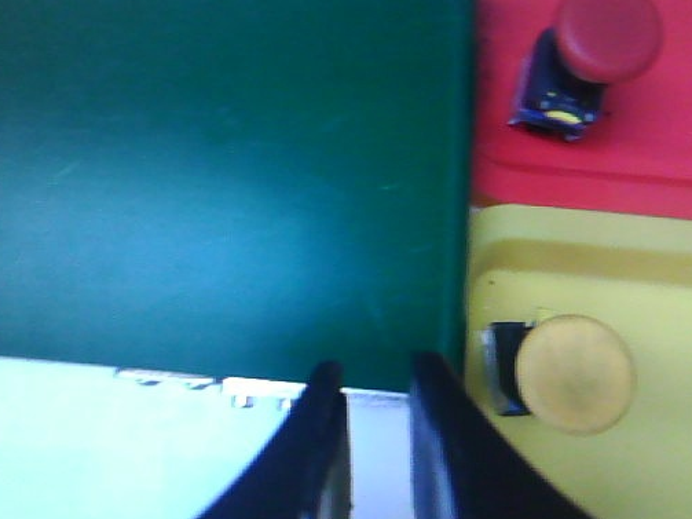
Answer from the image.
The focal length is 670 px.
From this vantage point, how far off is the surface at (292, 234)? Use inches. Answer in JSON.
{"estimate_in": 9.1}
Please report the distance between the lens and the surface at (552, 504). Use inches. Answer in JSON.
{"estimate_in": 2.8}
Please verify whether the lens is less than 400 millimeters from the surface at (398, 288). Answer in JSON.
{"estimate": true}
